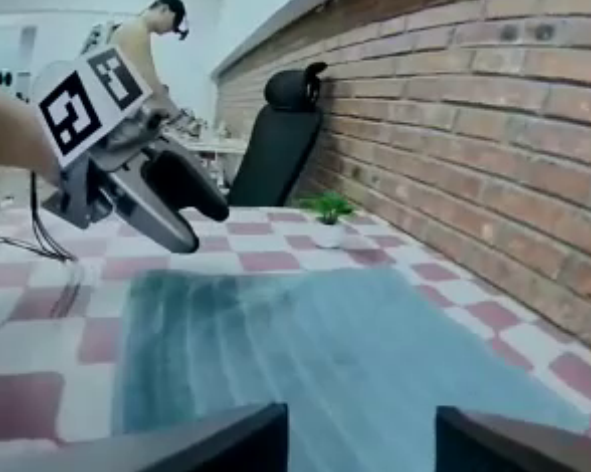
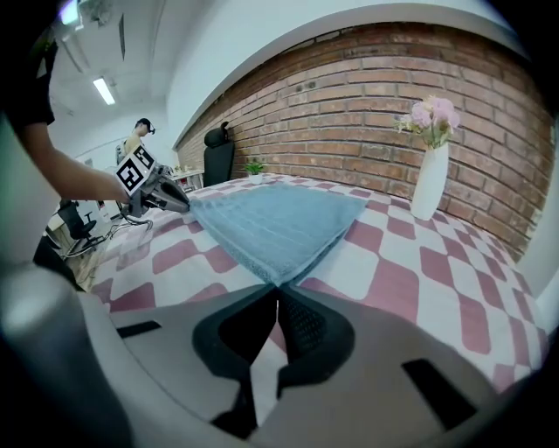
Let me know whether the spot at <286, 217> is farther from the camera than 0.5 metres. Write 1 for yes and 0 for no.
0

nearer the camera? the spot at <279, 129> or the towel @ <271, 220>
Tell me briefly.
I'd say the towel @ <271, 220>.

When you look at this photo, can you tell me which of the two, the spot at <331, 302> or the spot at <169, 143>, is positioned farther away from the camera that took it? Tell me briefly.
It would be the spot at <169, 143>.

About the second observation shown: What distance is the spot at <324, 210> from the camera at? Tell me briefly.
The spot at <324, 210> sits about 0.290 metres away.

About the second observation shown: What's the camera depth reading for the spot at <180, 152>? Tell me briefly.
Somewhere near 2.641 metres.

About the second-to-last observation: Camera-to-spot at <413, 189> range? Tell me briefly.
It's roughly 0.641 metres from the lens.

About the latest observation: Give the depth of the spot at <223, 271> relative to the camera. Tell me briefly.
About 0.161 metres.

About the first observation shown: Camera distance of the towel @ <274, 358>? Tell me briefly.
Somewhere near 0.259 metres.

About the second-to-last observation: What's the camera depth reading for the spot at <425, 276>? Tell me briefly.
It's about 0.455 metres away.

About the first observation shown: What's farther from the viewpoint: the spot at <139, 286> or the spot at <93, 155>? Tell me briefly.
That would be the spot at <139, 286>.

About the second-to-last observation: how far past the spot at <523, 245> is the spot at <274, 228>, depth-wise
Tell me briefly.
Around 0.192 metres, I think.

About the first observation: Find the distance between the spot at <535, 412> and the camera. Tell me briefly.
It's roughly 0.194 metres from the lens.

